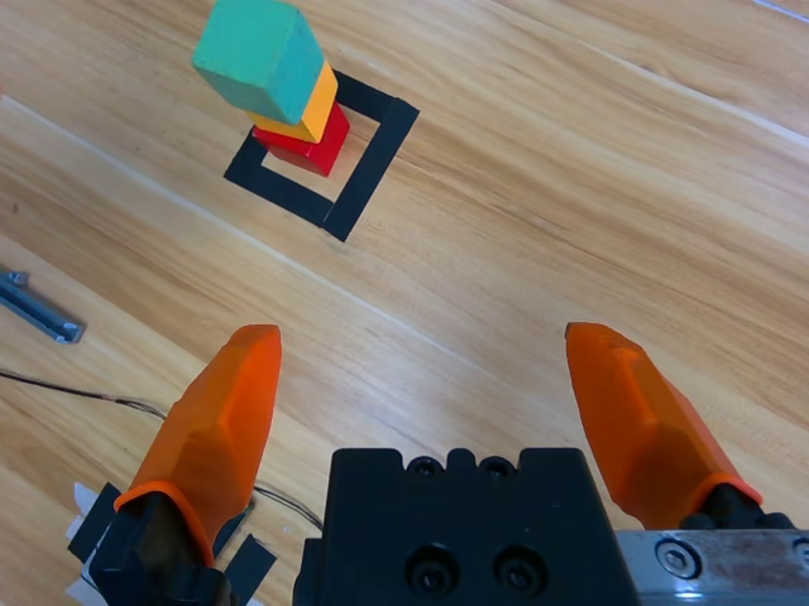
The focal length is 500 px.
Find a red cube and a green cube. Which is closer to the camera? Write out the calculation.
Red cube: pixel (312, 157), depth ≈ 30.4 cm
Green cube: pixel (259, 56), depth ≈ 22.0 cm
Compare the depths: 22.0 < 30.4
Answer: green cube
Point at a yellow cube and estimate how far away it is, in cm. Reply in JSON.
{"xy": [310, 129], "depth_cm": 27.5}
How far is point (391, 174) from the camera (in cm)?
33.1
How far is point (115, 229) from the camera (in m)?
0.36
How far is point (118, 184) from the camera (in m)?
0.36
